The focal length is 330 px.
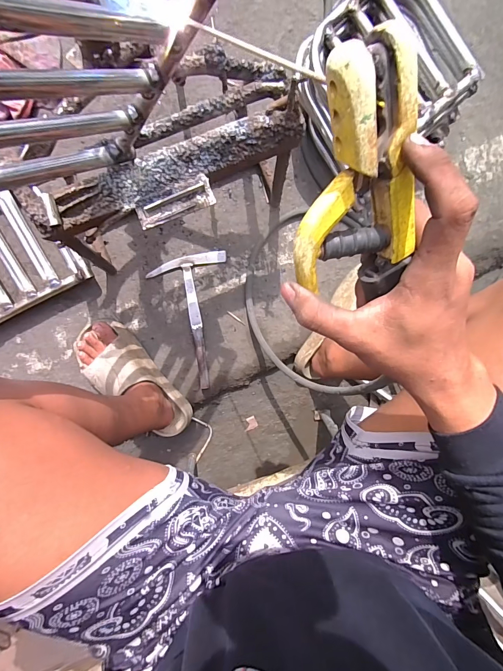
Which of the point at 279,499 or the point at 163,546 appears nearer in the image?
the point at 163,546

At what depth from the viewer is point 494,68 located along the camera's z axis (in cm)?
71.2

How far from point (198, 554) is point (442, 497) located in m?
0.264

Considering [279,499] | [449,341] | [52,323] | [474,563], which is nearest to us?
[449,341]

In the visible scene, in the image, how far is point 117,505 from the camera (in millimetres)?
316

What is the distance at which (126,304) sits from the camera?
0.707m

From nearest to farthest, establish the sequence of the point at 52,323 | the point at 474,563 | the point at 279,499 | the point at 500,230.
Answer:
the point at 474,563, the point at 279,499, the point at 52,323, the point at 500,230

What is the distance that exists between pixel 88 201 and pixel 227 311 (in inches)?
14.02

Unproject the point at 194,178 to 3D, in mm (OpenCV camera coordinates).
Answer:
(-79, -218, 459)

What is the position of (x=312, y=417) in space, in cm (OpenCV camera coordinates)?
(15.4, 20.6, 83.7)

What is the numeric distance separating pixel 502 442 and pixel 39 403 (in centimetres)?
39.8

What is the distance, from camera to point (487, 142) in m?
0.735

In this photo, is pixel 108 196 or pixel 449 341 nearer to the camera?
pixel 449 341

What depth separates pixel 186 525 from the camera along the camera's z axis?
1.208 feet

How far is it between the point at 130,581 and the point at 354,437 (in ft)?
0.953

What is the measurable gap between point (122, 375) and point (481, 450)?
22.88 inches

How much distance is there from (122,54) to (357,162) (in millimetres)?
446

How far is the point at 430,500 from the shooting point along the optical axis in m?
0.330

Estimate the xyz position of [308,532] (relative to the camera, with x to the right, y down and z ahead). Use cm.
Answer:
(6.7, 22.9, 38.4)

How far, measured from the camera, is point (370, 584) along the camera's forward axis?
26.9 centimetres

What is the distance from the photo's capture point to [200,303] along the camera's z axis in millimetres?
720

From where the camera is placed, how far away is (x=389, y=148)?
0.596 feet
